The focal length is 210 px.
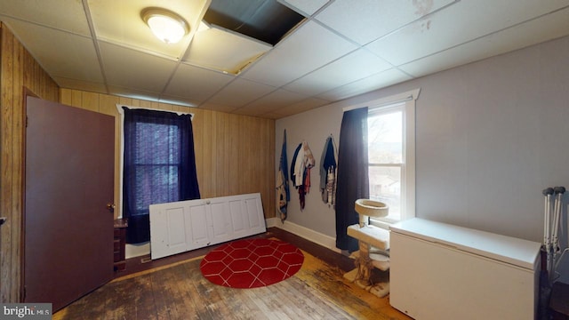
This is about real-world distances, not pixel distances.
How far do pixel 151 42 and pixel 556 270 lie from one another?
3635mm

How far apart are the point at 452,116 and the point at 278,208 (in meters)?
3.29

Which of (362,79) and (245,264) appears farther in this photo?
(245,264)

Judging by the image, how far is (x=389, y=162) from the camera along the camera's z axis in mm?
2666

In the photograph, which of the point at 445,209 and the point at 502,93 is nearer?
the point at 502,93

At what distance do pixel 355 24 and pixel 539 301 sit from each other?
2.35 metres

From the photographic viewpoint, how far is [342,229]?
3.00 metres

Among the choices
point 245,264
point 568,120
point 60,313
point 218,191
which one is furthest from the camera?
point 218,191

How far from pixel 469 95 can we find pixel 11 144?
3912 millimetres

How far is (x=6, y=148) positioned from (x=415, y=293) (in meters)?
3.48

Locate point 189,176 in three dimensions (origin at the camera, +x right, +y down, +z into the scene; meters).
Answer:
(-1.59, 0.28, 3.48)

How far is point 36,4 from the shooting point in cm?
125

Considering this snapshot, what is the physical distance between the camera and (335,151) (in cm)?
321

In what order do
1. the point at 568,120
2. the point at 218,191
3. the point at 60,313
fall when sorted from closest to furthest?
the point at 568,120
the point at 60,313
the point at 218,191

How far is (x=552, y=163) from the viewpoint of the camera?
1.58 m

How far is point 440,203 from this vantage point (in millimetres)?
2158

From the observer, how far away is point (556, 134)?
1.57m

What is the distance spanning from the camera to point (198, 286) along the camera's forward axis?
7.62ft

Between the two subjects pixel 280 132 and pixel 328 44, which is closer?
pixel 328 44

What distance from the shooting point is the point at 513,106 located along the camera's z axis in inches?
68.6

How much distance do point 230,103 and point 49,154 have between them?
83.1 inches

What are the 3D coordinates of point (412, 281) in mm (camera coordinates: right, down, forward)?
(1142, 1078, 1840)

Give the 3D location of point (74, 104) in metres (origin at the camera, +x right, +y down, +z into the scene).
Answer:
(-2.76, -0.73, 2.72)
